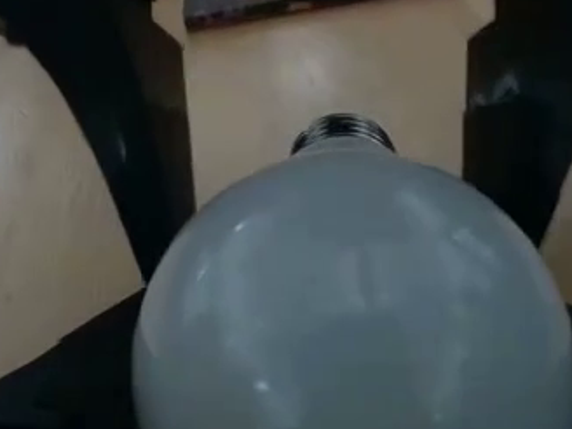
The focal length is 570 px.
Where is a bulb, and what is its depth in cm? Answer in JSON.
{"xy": [356, 382], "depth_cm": 6.2}
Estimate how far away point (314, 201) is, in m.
0.069
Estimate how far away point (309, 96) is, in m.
0.217
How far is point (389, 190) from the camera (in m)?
0.070
